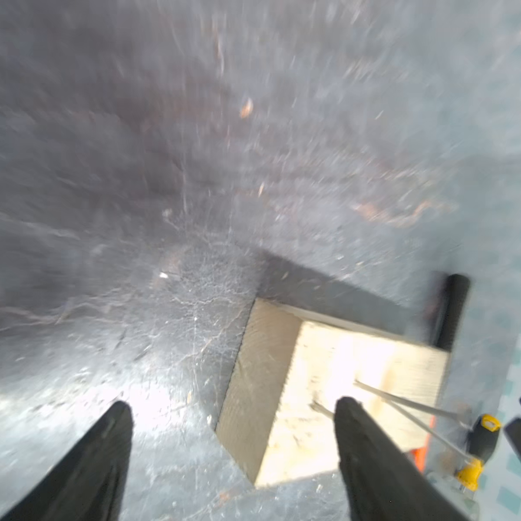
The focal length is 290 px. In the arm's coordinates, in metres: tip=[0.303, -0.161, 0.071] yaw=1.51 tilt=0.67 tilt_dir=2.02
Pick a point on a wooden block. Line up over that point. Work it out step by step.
Wooden block: pixel (304, 355)
Where the gripper would land: (162, 344)
Gap right in the picture: about 0.058 m
Gap up in the picture: about -0.005 m
Picture right, in the arm's axes = (cos(yaw), sin(yaw)) = (cos(1.51), sin(1.51)) = (0.061, 0.998)
Picture up, in the arm's axes = (-sin(yaw), cos(yaw)) = (-0.998, 0.061)
Move = gap right * picture right + gap up * picture up = 0.058 * (0.061, 0.998) + (-0.005) * (-0.998, 0.061) = (0.009, 0.058) m
New position = tip + move = (0.303, -0.161) + (0.009, 0.058) = (0.312, -0.103) m
Length of the move = sqrt(0.009^2 + 0.058^2) = 0.059 m
Lined up already (within 0.02 m)? 0.059 >= 0.02, so no
